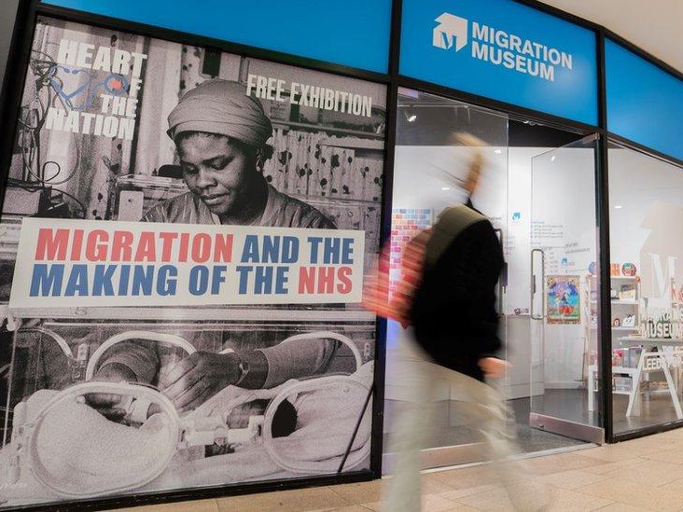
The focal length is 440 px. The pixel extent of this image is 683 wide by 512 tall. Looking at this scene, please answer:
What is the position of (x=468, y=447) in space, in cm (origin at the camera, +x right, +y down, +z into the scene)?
(84, 125, 283)

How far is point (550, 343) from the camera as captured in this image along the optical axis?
473 cm

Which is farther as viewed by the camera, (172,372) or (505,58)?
(505,58)

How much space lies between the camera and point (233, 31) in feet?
8.23

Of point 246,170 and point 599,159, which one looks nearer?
point 246,170

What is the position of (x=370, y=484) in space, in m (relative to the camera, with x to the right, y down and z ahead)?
(0.17, 1.28, 2.46)

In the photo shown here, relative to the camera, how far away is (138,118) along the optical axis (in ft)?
7.67

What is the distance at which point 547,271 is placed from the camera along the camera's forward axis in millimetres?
4757

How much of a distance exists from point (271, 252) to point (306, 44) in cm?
126

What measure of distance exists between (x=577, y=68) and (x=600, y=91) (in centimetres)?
29

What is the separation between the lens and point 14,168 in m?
2.17

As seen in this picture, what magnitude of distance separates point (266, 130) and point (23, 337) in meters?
1.54

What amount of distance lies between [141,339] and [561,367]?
433 centimetres

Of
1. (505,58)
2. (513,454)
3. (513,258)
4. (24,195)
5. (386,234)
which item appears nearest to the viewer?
(513,454)

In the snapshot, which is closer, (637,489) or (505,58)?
(637,489)

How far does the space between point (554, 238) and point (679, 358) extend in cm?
181

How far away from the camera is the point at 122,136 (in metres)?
2.31

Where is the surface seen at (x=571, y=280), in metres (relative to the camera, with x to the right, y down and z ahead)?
(2.46, 0.26, 4.54)

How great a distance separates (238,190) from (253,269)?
0.44 meters

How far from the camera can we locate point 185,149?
7.86 ft

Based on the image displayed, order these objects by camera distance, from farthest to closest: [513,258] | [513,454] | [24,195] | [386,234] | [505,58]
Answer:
[513,258] > [505,58] > [386,234] > [24,195] > [513,454]

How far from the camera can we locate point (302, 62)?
261 centimetres

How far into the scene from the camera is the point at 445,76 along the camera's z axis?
3.01m
